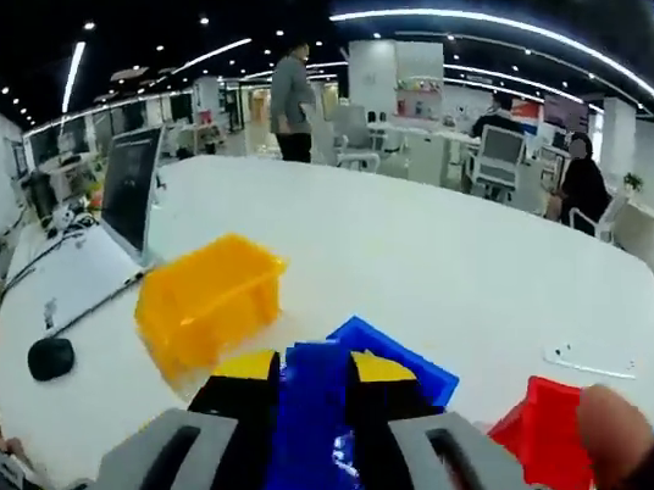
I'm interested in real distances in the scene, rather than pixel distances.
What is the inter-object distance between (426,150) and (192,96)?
476.9 centimetres

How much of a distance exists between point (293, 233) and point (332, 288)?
0.177 m

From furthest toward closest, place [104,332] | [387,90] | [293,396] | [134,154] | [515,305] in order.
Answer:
[387,90]
[134,154]
[515,305]
[104,332]
[293,396]

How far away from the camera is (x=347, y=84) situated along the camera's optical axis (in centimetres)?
455.0

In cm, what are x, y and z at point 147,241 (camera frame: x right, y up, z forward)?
(-29.5, 0.2, 35.0)

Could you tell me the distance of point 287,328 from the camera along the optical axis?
30.2 cm

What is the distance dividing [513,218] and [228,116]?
547.4 cm

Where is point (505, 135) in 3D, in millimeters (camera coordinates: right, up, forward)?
(1612, 938, 1735)

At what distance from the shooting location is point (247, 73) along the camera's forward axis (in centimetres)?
435.9

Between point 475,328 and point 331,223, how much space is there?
13.92 inches

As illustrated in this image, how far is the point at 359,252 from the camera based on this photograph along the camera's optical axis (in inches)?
17.74

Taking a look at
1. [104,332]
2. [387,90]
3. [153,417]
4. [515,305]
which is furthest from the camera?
[387,90]

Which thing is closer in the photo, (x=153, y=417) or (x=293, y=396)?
(x=293, y=396)

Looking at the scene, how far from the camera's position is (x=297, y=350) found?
0.353 ft

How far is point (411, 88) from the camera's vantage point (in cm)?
305.1

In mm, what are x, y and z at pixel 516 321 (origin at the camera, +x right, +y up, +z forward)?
(282, -116, 294)

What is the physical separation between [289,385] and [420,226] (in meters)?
0.509

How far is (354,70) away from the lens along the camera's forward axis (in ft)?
14.106

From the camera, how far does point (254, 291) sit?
262 millimetres

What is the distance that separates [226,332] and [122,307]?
0.208 m

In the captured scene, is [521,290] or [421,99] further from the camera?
[421,99]

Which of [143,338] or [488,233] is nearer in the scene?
[143,338]

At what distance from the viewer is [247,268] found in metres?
0.319
